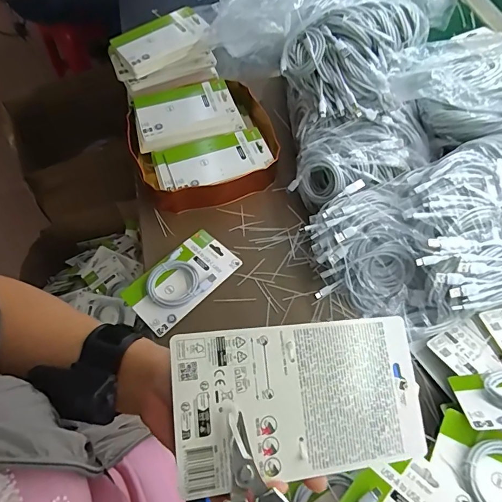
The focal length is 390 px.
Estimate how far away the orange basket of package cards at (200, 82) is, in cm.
74.8
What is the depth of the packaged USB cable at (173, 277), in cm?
63.9
